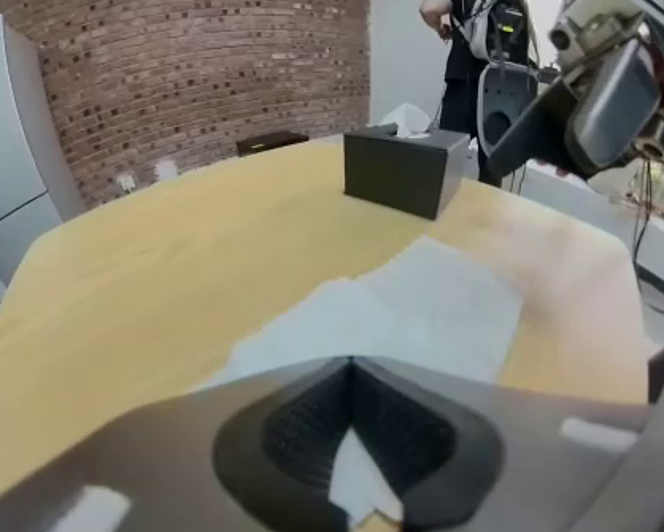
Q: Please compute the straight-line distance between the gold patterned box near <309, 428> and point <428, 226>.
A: I can't see the gold patterned box here.
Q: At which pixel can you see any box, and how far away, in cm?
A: <405, 170>, 21.6 cm
